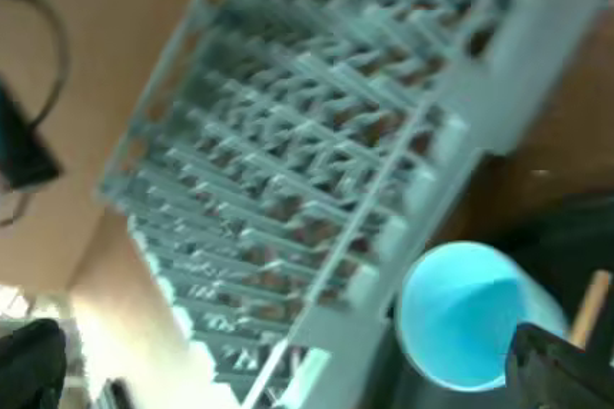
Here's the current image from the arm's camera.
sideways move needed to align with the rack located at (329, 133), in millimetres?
right by 45mm
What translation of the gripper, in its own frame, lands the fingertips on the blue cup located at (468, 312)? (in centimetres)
right by 12.0cm / down by 13.7cm / forward by 16.7cm
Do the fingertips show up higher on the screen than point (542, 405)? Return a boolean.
true
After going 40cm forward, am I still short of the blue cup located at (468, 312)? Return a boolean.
false
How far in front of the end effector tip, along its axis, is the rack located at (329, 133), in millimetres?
about 378mm
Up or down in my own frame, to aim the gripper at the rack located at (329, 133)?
down
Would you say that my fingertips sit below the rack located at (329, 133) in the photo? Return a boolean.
true
